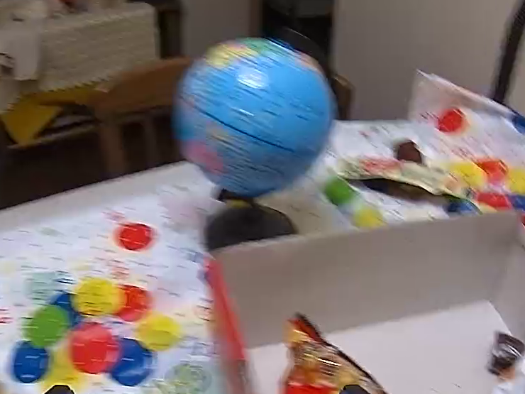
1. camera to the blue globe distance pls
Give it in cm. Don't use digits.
forty centimetres
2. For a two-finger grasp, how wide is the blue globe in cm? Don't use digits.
thirteen centimetres
